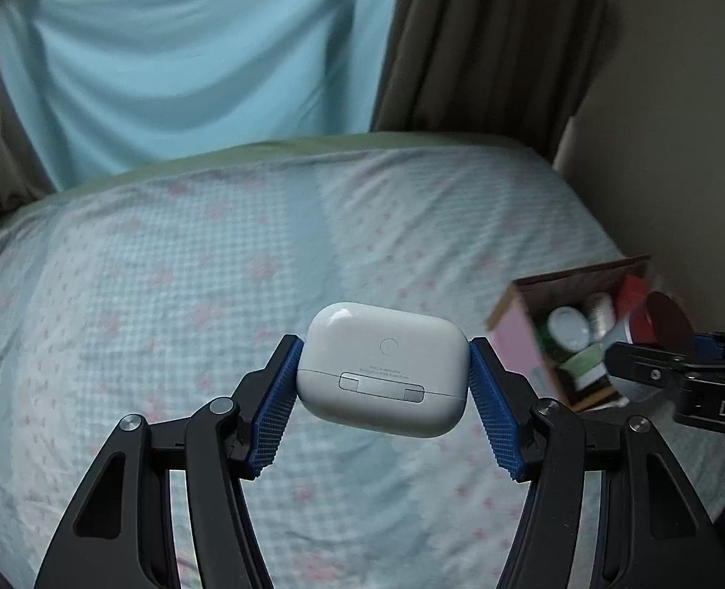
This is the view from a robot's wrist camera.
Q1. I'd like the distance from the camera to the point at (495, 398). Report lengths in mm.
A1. ~82 millimetres

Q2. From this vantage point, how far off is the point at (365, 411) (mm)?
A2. ~99 millimetres

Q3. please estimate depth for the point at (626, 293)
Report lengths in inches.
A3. ~15.1 inches

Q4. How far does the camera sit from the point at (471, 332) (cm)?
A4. ~43.5 centimetres

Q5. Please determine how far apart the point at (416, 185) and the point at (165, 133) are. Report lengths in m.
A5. ~0.741 metres

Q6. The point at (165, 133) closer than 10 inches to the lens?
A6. nope

